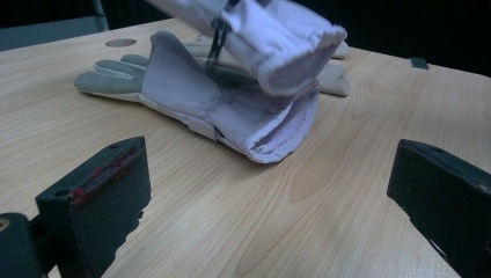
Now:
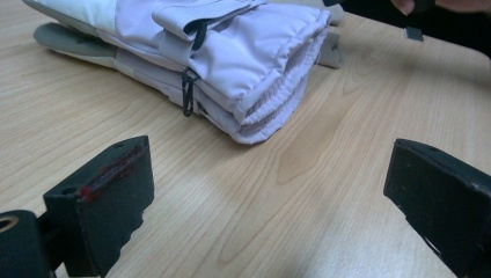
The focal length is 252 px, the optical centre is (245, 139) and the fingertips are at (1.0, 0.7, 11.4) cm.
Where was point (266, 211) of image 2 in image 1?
[281, 226]
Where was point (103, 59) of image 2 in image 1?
[131, 95]
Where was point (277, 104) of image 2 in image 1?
[290, 128]
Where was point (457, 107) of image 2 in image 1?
[468, 127]
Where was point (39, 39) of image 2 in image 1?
[79, 85]
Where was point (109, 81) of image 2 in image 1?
[135, 115]
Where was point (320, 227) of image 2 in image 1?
[335, 241]
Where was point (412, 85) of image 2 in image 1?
[421, 108]
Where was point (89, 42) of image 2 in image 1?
[120, 81]
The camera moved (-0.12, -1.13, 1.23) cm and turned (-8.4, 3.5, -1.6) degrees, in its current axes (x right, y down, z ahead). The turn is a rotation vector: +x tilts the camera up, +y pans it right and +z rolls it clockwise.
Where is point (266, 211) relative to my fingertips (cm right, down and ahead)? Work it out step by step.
Match in image 1: (281, 226)
Lens distortion: small
Corrected for the turn = (281, 226) rotated by (8.4, -3.5, 1.6) degrees = (262, 187)
Shift in y = 187 - 211 = -24 px
Pixels from centre = 187 - 139 = 48 px
Depth = (focal length * move down - pixels from centre * move ahead) / shift = (252 * (-1.13) - 48 * 1.23) / (-24) = (-284.76 - 59.04) / (-24) = -343.8 / (-24) = 14.3 cm
Right of the camera = (x - centre x) * depth / focal length = (266 - 245) * 14.3 / 252 = 1.2 cm
Down from the camera = (y - centre y) * depth / focal length = (211 - 139) * 14.3 / 252 = 4.1 cm
From the fingertips = (right, down, depth) - fingertips = (1.2, 4.1, 14.3) - (1.0, 0.7, 11.4) = (0.2, 3.4, 2.9) cm
If I closed now, would that point be between the fingertips? no
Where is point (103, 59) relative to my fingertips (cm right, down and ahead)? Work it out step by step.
Match in image 1: (131, 95)
Lens distortion: small
Corrected for the turn = (131, 95) rotated by (8.4, -3.5, 1.6) degrees = (109, 50)
Shift in y = 50 - 59 = -9 px, too small to triangulate
Estimated depth: about 21.3 cm
Right of the camera = (x - centre x) * depth / focal length = (103 - 245) * 21.3 / 252 = -12.0 cm
Down from the camera = (y - centre y) * depth / focal length = (59 - 139) * 21.3 / 252 = -6.8 cm
From the fingertips = (right, down, depth) - fingertips = (-12.0, -6.8, 21.3) - (1.0, 0.7, 11.4) = (-13.0, -7.5, 9.9) cm
If I closed now, would that point be between the fingertips? no
